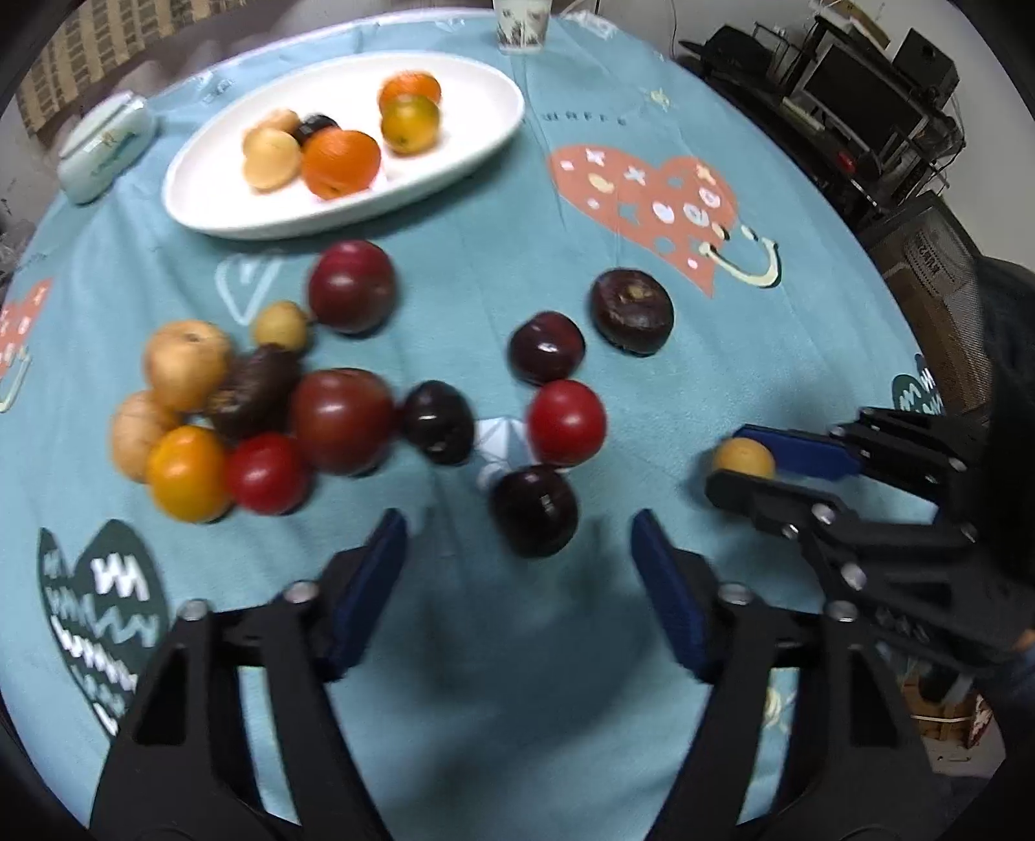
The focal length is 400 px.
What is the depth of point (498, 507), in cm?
13.1
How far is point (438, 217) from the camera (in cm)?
19.3
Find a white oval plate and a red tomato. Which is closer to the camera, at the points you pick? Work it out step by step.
White oval plate: pixel (217, 191), depth ~ 17.9 cm
Red tomato: pixel (566, 418), depth ~ 13.9 cm
Depths: 13.9 < 17.9
Closer: red tomato
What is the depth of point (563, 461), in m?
0.145
